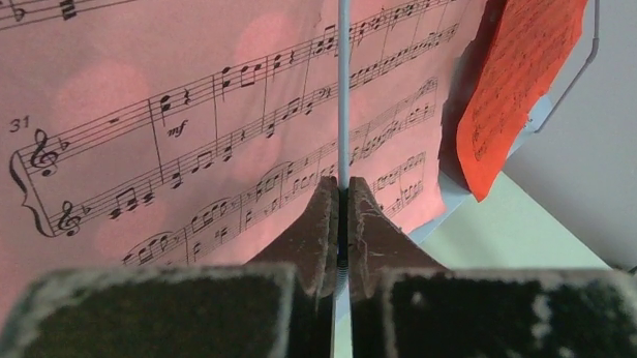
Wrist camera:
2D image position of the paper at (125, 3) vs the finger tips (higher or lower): Higher.
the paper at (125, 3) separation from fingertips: 0.09 m.
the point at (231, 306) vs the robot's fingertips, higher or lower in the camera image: Lower.
